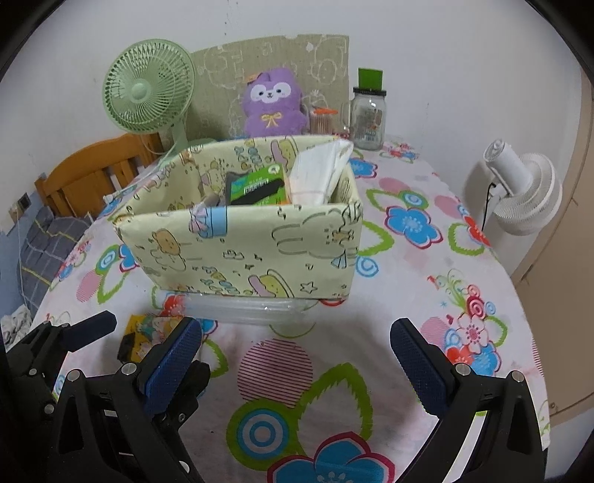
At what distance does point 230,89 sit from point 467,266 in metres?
0.640

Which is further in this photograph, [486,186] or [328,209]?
[486,186]

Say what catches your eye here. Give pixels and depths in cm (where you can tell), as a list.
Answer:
- green pack [260,185]: 18.4 cm
- purple plush toy [273,102]: 41.1 cm
- pale yellow cartoon-print box [240,253]: 15.7 cm
- white fan [520,190]

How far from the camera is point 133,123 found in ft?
1.060

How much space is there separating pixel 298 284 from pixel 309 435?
0.385 feet

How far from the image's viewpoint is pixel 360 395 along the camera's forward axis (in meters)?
0.140

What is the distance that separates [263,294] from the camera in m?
0.193

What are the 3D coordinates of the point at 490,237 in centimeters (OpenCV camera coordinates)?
(88.5, -7.5, 75.3)

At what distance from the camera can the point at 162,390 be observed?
6.2 centimetres

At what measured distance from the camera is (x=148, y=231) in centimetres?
14.1

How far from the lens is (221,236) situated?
0.474 feet

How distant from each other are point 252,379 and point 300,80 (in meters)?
0.614

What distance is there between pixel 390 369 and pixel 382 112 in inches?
18.29

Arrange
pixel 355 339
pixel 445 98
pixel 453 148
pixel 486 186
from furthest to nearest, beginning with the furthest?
pixel 486 186
pixel 453 148
pixel 445 98
pixel 355 339

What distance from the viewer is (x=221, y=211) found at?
13.4 cm

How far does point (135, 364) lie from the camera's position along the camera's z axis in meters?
0.064

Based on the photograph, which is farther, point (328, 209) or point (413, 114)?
point (413, 114)

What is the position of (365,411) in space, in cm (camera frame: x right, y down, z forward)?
(5.1, 11.3, 13.1)
